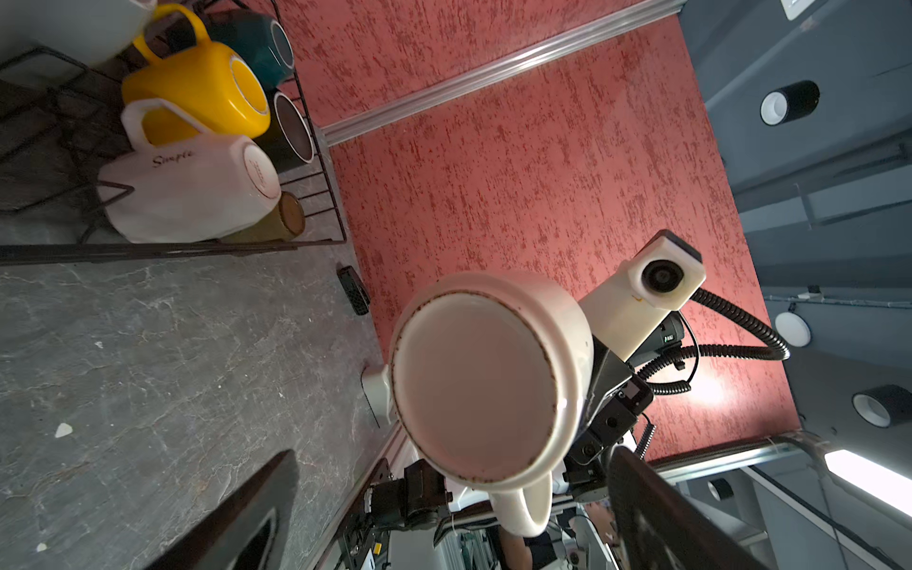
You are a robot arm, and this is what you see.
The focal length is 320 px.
**Using a depth slice that isolates whichever of the white mug near 204,181 and the dark mug near 286,141 is nearer, would the slice contain the dark mug near 286,141?
1: yes
2: no**
2

**If the gripper pulled the yellow mug near 204,78 sideways toward itself, which way would the yellow mug near 204,78 slide, left or right, from the camera's view?
1: right
2: left**
1

**Which way, right or left, should a helper shove the yellow mug near 204,78, as seen by the camera, so the gap between it and the gripper shrinks?
1: left
2: right**
2

**To keep a napkin apart from the white mug near 204,181, which side of the photo, left or right, should it be placed on?
1: left
2: right**
2

**Would `dist(the white mug near 204,181) > dist(the dark mug near 286,141)` evaluate to true, with dist measured from the camera?
1: yes
2: no**
2

